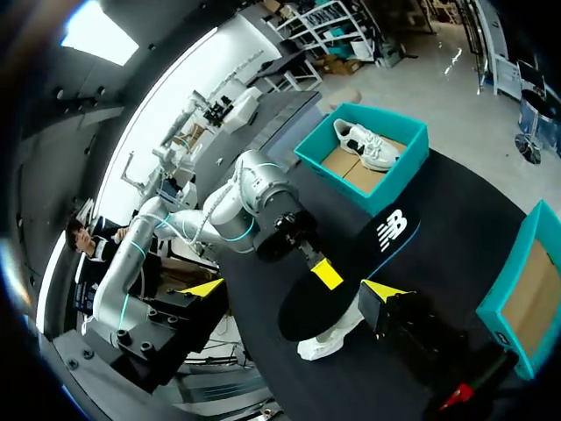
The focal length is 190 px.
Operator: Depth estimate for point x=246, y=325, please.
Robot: around 61.3 centimetres
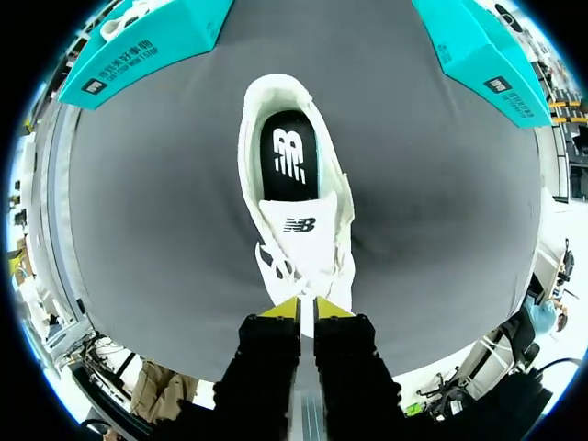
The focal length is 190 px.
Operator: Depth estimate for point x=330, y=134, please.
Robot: around 22.1 centimetres
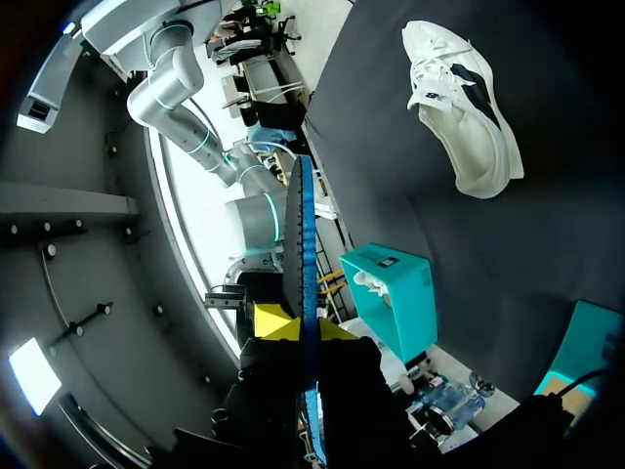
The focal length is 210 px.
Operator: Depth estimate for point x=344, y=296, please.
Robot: around 347.2 centimetres
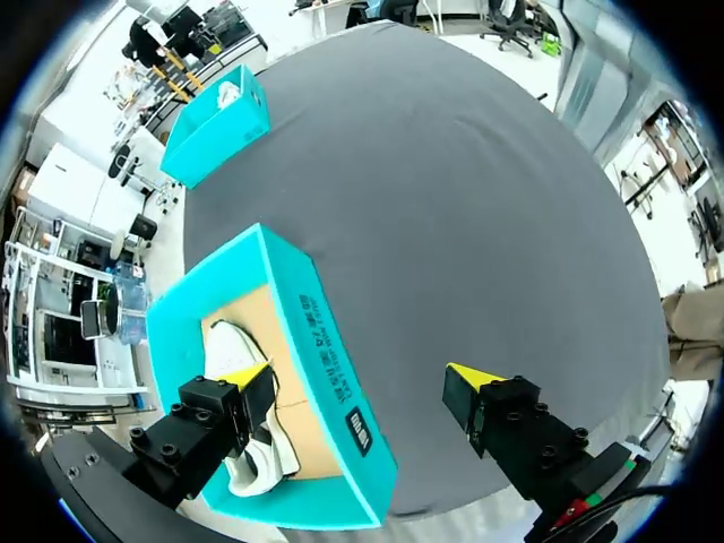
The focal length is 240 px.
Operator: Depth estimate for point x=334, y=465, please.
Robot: around 29.1 centimetres
